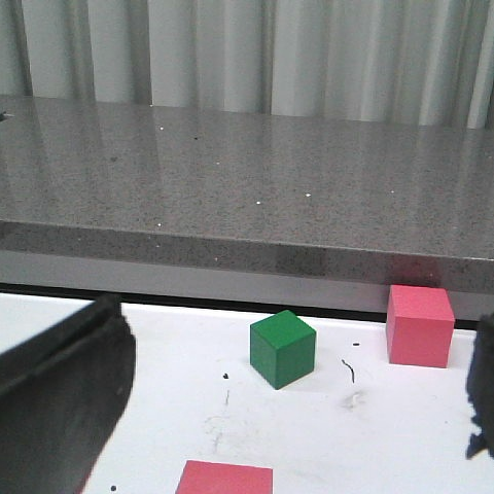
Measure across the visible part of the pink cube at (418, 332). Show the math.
Real span ≈ 8.1 cm
Edge pixels: (416, 364), (423, 287)
Apparent span = √((423 − 416)² + (364 − 287)²) = 77 px
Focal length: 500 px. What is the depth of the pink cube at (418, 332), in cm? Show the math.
Depth = focal length × real span ÷ apparent span = 500 × 8.1 ÷ 77 = 52.6 cm
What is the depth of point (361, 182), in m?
0.755
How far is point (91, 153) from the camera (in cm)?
80.8
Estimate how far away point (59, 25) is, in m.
1.120
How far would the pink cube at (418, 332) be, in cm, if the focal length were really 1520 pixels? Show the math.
Depth = focal length × real span ÷ apparent span = 1520 × 8.1 ÷ 77 = 159.9 cm
